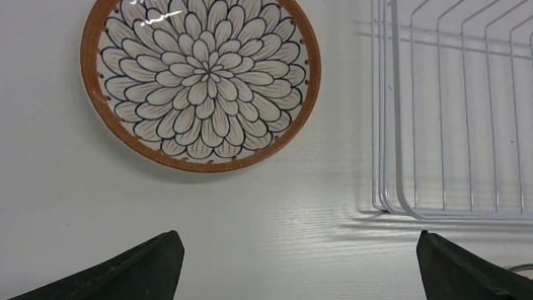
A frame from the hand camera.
Q: closest to fingertips? the plate at [201, 60] / the dish rack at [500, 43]
A: the plate
